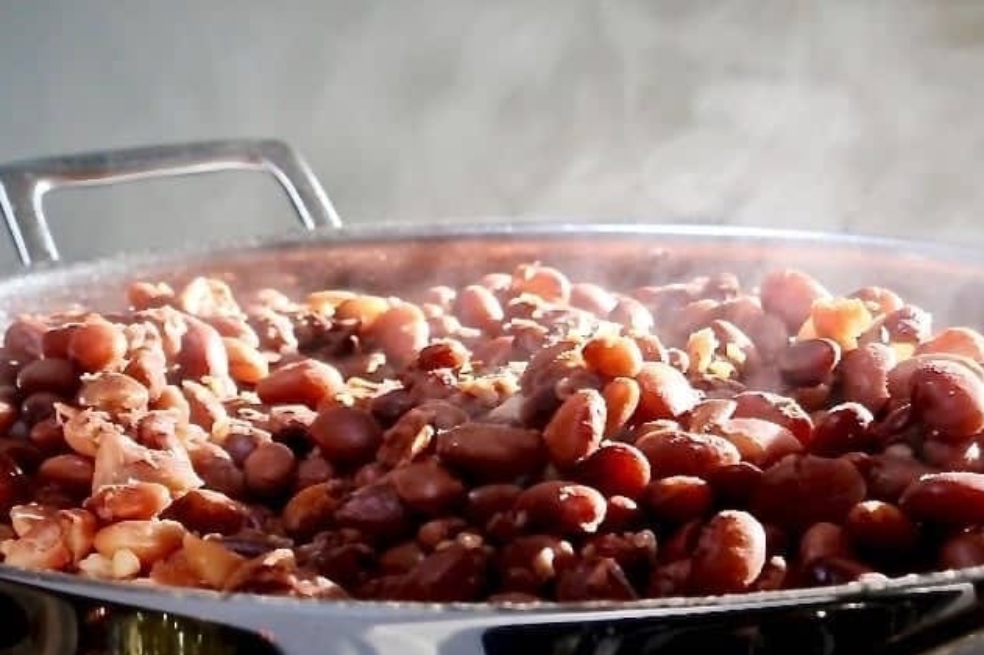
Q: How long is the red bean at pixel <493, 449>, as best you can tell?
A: It comes to about 1.5 cm.
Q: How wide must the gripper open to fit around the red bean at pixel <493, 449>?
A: Maybe 0.8 cm.
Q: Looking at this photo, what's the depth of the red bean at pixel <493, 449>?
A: About 28.8 cm.
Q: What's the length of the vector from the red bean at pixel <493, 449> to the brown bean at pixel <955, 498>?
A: That's roughly 6.3 cm.
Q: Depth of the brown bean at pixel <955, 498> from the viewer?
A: Looks like 27.1 cm.
